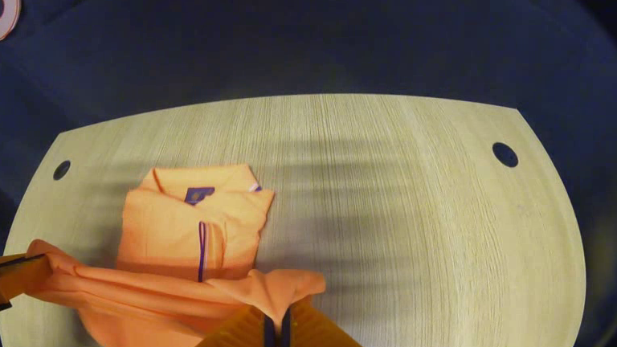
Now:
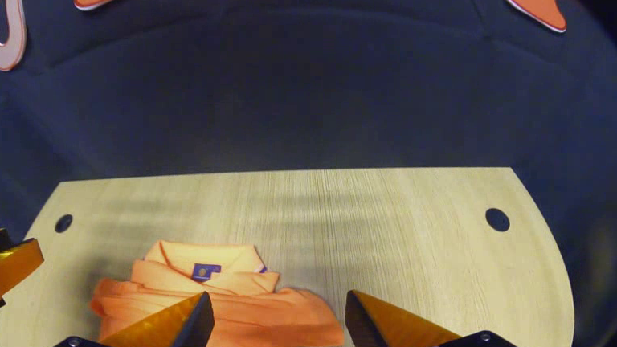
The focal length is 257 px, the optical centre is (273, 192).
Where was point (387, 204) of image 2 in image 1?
[389, 128]
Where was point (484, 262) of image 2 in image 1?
[493, 195]
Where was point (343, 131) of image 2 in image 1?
[339, 53]
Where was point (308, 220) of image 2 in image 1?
[305, 141]
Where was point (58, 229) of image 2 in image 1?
[57, 175]
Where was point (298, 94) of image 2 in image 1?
[290, 15]
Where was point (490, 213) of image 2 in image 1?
[497, 147]
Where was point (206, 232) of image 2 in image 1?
[200, 158]
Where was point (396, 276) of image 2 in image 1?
[399, 199]
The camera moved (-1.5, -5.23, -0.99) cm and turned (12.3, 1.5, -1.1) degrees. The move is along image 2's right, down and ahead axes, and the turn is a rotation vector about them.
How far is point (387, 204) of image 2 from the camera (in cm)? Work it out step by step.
Match in image 1: (389, 128)
Lens distortion: too large to triangulate
Estimated depth ≈ 39.2 cm
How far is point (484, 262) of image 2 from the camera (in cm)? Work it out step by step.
Match in image 1: (493, 195)
Lens distortion: too large to triangulate
Estimated depth ≈ 28.3 cm
